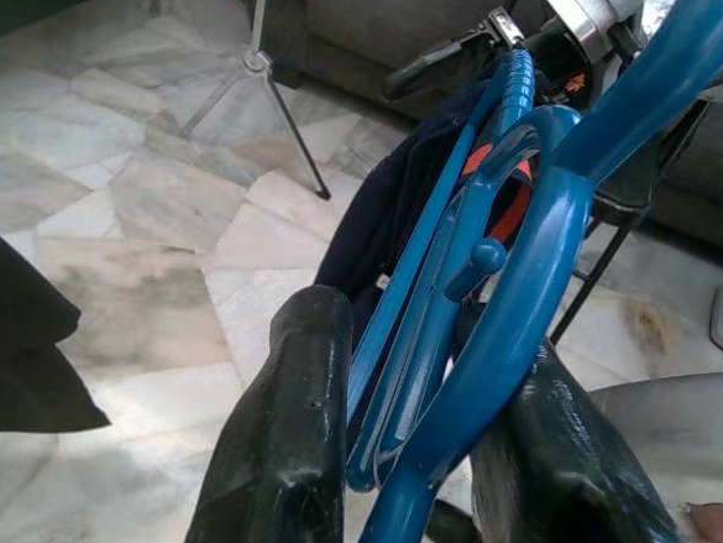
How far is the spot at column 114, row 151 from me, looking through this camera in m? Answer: 1.31m
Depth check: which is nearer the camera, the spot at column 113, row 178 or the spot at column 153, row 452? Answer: the spot at column 153, row 452
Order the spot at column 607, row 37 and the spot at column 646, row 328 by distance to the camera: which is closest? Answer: the spot at column 607, row 37
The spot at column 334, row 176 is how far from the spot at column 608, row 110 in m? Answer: 1.39m
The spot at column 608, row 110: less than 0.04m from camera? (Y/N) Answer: N
